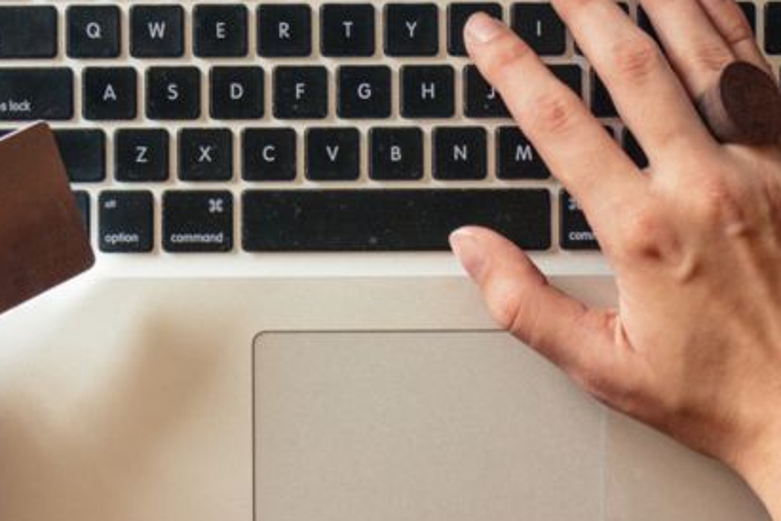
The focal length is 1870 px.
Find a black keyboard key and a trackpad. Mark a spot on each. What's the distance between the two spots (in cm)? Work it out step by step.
Black keyboard key: pixel (388, 219), depth ≈ 55.4 cm
Trackpad: pixel (424, 464), depth ≈ 55.5 cm
Offset in the image plane ≈ 7.3 cm
Depth offset = 55.5 - 55.4 = 0.1 cm
Straight-line distance = √(offset in the image plane² + depth offset²) = √(7.3² + 0.1²) = 7.3 cm
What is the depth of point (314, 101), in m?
0.556
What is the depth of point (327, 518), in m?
0.556
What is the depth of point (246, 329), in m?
0.554
